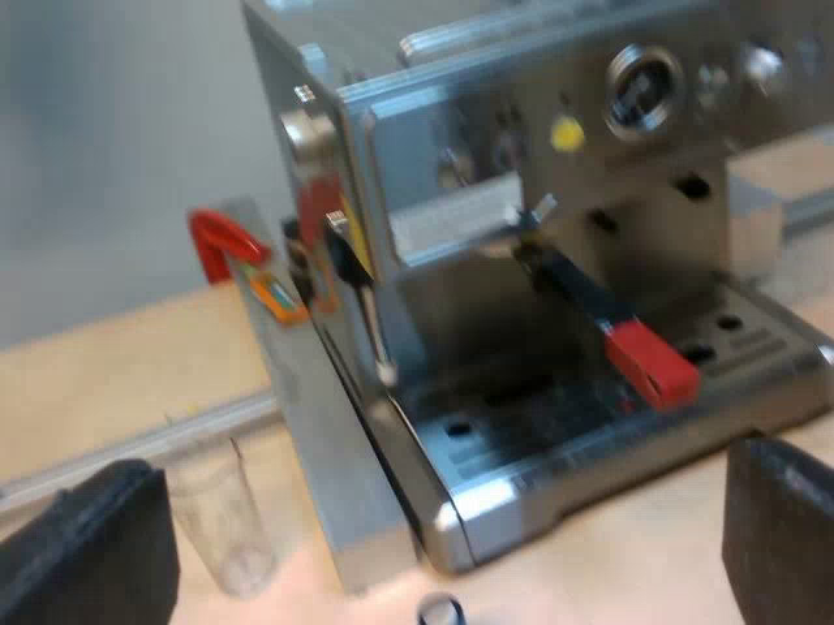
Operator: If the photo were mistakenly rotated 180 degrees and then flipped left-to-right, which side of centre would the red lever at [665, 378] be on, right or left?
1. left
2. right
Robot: 2.
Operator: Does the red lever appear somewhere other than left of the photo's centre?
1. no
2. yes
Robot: 2.
